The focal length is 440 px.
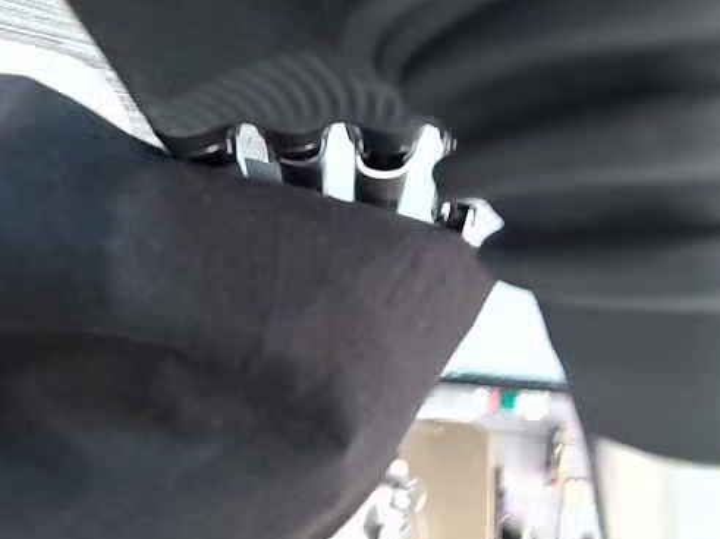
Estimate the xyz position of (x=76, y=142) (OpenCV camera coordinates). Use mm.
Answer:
(-73, -33, 112)

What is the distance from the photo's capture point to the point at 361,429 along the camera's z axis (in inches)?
3.81

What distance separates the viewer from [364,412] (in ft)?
0.320

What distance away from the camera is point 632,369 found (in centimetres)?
7.7

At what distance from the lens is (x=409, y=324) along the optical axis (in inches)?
4.21

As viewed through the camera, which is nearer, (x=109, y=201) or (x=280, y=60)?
(x=280, y=60)

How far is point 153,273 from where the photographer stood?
3.79 inches

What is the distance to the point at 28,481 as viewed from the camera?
0.244ft

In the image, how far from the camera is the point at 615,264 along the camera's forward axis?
0.065 m

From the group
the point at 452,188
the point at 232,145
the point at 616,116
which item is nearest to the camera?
the point at 616,116

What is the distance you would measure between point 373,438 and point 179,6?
8.9cm

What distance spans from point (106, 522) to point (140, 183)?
73mm

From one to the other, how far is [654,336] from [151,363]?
9.2 cm

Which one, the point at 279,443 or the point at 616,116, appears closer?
the point at 616,116

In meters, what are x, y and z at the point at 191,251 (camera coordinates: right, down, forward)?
(-0.039, -0.004, 0.101)

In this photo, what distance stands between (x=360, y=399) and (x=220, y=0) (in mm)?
77

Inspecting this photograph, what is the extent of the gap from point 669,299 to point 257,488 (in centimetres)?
7.9

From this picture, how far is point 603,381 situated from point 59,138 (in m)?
0.138

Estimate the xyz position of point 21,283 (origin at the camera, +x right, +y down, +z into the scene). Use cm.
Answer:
(-7.0, 0.3, 8.7)

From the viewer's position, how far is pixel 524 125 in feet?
0.207

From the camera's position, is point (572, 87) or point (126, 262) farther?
point (126, 262)

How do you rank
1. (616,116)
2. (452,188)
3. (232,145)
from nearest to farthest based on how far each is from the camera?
(616,116)
(452,188)
(232,145)

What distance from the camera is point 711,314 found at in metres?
0.066
